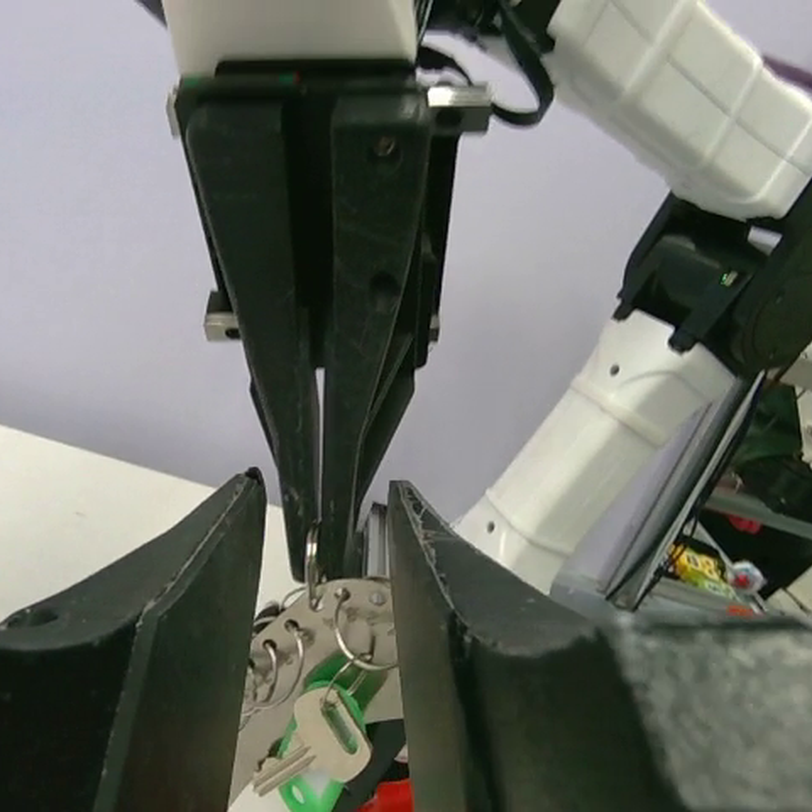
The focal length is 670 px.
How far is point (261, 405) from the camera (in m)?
0.187
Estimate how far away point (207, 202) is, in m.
0.159
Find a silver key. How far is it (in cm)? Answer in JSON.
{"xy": [330, 743], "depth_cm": 17.1}
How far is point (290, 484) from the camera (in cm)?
17.6
